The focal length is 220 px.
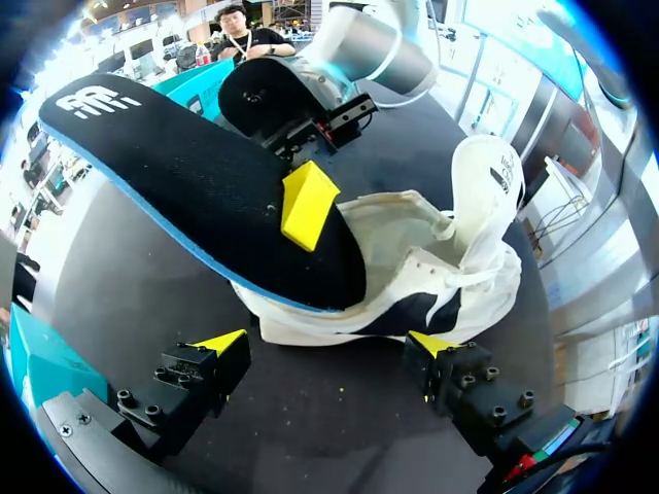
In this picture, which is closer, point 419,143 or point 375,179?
point 375,179

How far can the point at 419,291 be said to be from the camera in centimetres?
12.4

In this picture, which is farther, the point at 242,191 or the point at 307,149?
the point at 307,149

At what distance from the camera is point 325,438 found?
14.5 centimetres

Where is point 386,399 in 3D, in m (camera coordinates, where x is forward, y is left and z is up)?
(0.164, -0.055, -0.138)

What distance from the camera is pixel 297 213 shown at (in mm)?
102

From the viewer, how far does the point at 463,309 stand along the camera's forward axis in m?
0.147

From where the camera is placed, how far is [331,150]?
0.156m

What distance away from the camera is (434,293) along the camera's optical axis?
0.127 meters

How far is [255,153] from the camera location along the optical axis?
3.79 inches

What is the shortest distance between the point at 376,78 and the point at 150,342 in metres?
0.410

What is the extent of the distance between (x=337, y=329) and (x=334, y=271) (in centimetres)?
4.0

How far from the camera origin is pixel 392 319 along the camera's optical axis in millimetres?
133

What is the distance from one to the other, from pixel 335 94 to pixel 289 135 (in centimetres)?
11.5

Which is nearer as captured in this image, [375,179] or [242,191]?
[242,191]

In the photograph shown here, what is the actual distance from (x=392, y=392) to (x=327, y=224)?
165 millimetres

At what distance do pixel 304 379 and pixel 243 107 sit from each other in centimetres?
23.8

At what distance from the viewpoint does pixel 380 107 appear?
45.0 cm

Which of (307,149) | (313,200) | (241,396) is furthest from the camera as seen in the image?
(241,396)

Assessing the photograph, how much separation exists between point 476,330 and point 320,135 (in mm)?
220

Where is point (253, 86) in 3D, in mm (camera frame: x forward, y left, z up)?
(123, 56, 125)

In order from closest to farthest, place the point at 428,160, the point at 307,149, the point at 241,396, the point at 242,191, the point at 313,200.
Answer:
1. the point at 242,191
2. the point at 313,200
3. the point at 307,149
4. the point at 241,396
5. the point at 428,160

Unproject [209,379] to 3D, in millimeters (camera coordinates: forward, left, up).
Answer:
(61, 43, -46)
